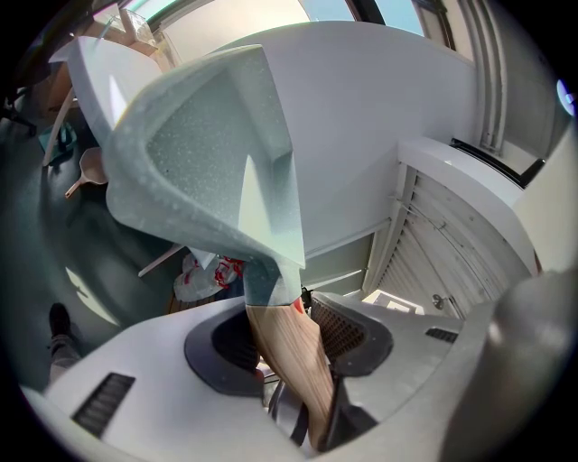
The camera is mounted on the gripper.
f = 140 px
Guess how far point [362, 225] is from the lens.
Approximately 1.73 metres.
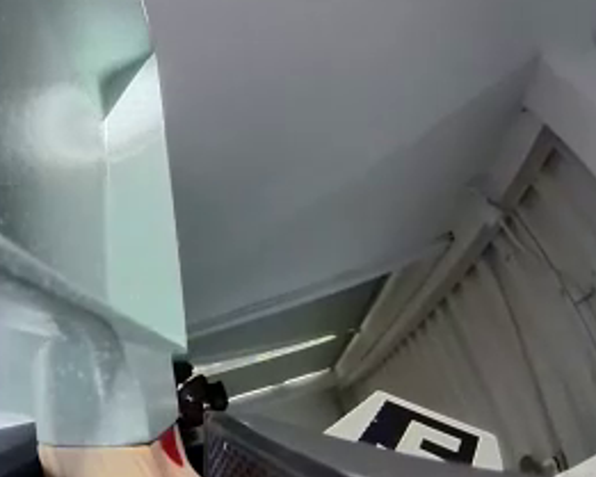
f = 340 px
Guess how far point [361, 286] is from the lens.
Approximately 2.79 metres.
